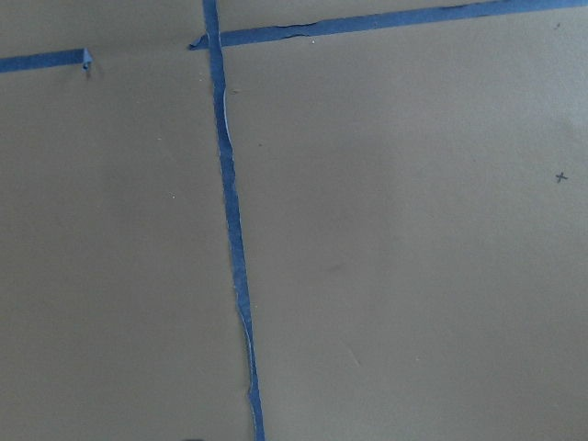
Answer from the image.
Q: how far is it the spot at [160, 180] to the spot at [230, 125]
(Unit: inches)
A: 2.5
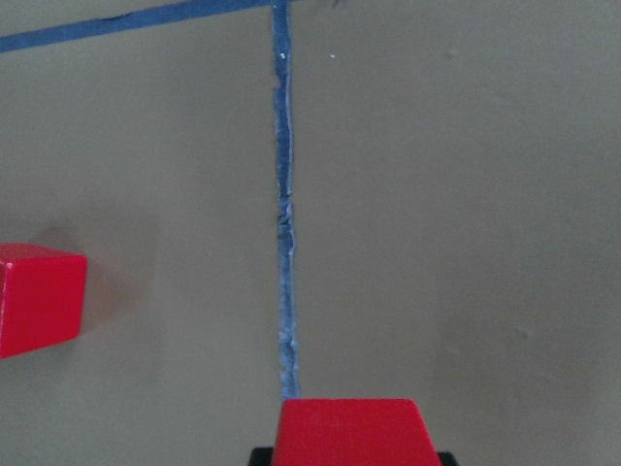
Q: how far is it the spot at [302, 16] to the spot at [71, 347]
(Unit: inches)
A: 8.9
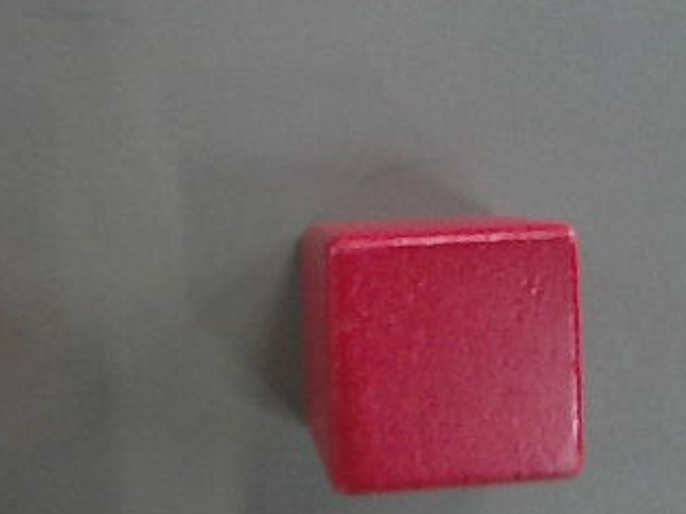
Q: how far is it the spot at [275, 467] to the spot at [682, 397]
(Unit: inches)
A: 4.0
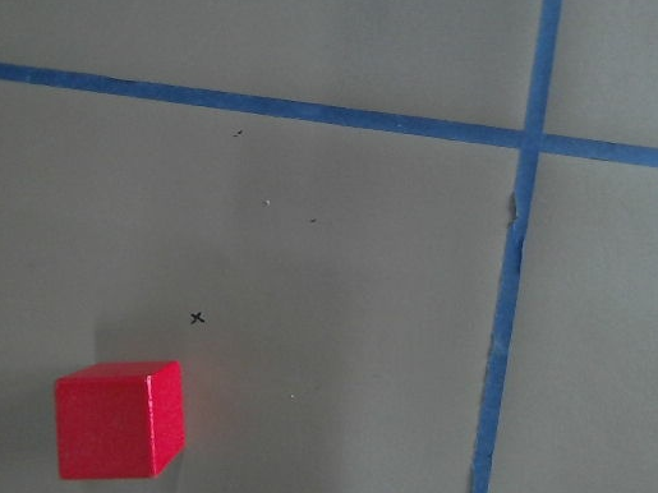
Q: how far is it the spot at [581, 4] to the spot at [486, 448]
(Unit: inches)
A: 9.7
